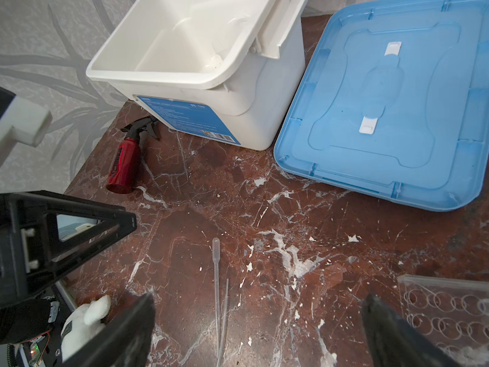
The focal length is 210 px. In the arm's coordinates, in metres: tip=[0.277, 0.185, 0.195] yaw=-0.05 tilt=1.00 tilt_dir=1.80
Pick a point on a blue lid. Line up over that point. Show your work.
Blue lid: pixel (388, 126)
Where the gripper would land: (314, 299)
Offset right in the image ≈ 0.130 m
Offset up in the image ≈ 0.199 m
Image right, in the arm's axes = (cos(yaw), sin(yaw)) = (cos(-0.05), sin(-0.05)) = (0.999, -0.050)
Image up, in the arm's axes = (-sin(yaw), cos(yaw)) = (0.050, 0.999)
Move = offset right × image right + offset up × image up = 0.130 × (0.999, -0.050) + 0.199 × (0.050, 0.999) = (0.140, 0.192) m
New position = tip + move = (0.277, 0.185) + (0.140, 0.192) = (0.417, 0.377) m
Length of the move = √(0.140² + 0.192²) = 0.238 m
Lined up already (within 0.02 m)? 0.238 ≥ 0.02, so no
